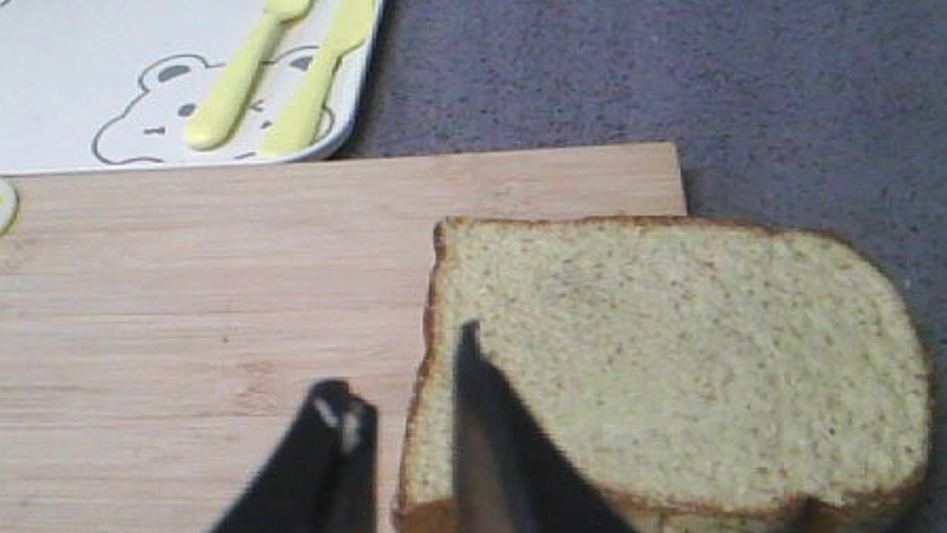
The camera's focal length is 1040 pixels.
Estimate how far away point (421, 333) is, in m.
0.351
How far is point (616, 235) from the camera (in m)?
0.347
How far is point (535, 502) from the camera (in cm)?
8.4
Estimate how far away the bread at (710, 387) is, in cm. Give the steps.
Actual span ≈ 14.1 cm
Opposite edges: (418, 381), (933, 393)
Span in the image = sqrt((933 - 418)^2 + (393 - 381)^2) = 515 px
Depth = focal length * actual span / span in the image = 1040 * 14.1 / 515 = 28.5 cm
